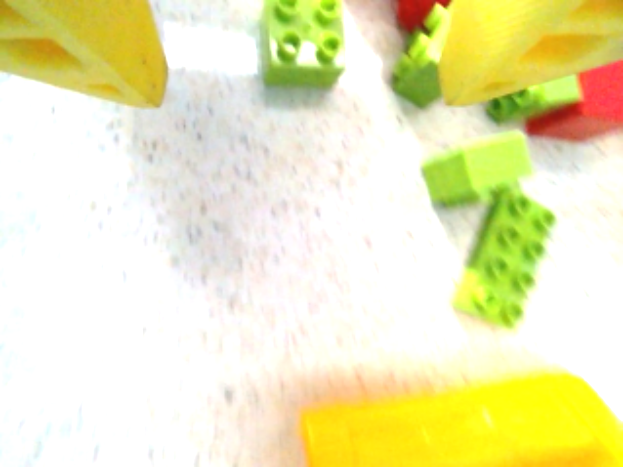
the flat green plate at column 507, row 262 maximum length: 0.062 metres
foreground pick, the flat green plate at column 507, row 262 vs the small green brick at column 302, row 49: The small green brick
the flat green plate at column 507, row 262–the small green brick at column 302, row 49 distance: 0.130 metres
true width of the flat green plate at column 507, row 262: 0.032 metres
